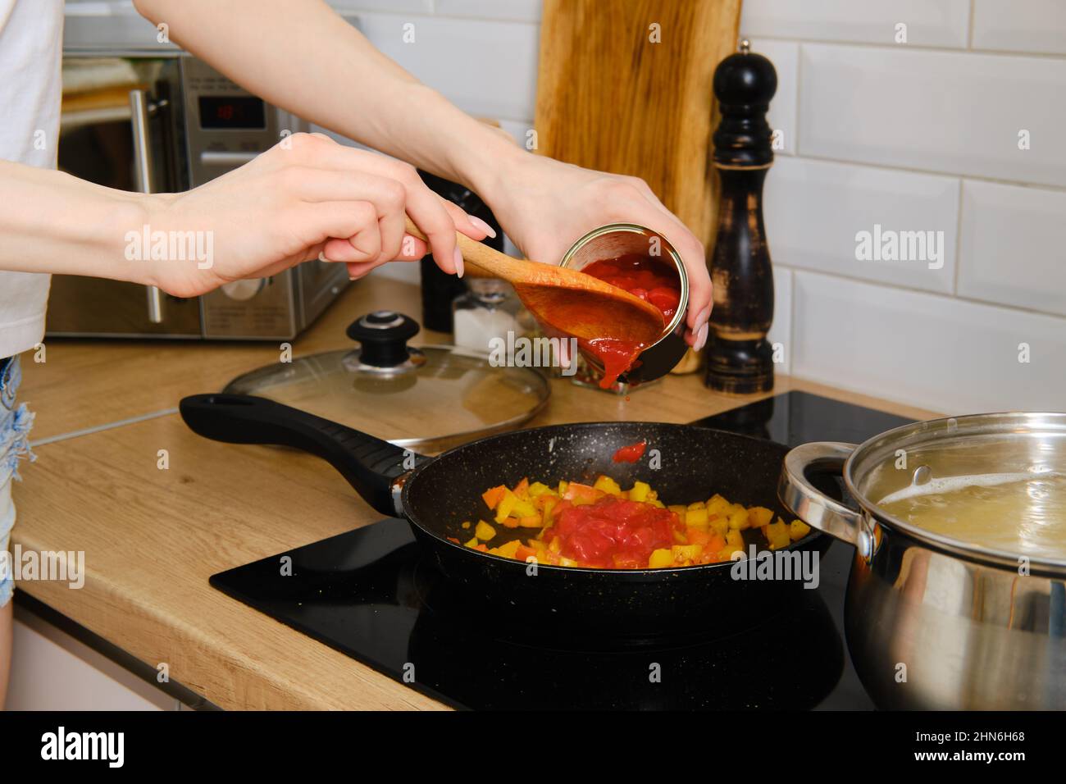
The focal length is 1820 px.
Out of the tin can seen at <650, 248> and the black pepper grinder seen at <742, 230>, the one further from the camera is the black pepper grinder.
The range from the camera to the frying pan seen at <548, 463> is 115 cm.
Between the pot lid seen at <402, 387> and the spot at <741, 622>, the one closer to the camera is the spot at <741, 622>.
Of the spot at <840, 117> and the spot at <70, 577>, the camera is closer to the spot at <70, 577>.
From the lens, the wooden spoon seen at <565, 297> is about 107 cm away.
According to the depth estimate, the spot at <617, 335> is 109 cm from the camera.
